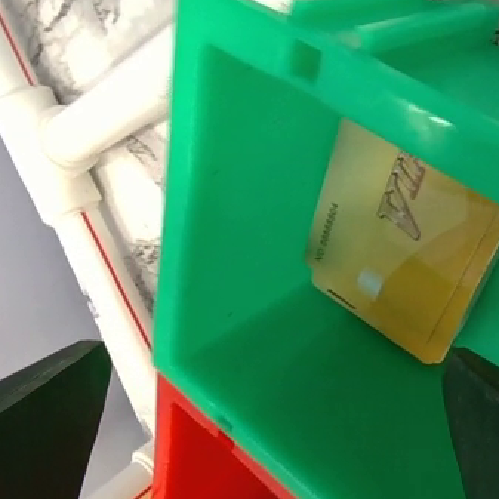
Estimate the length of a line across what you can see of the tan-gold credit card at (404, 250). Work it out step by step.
Physical size ≈ 5.9 cm
Opposite edges: (318, 201), (476, 292)
Size in the image = sqrt((476 - 318)^2 + (292 - 201)^2) = 182 px
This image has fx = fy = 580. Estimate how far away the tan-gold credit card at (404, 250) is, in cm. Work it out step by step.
Depth = focal length * physical size / size in the image = 580 * 5.9 / 182 = 18.8 cm
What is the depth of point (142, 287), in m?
0.34
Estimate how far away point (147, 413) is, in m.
0.42
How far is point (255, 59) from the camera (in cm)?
11.0
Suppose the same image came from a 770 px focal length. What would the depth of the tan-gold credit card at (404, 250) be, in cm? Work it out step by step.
Depth = focal length * physical size / size in the image = 770 * 5.9 / 182 = 25.0 cm
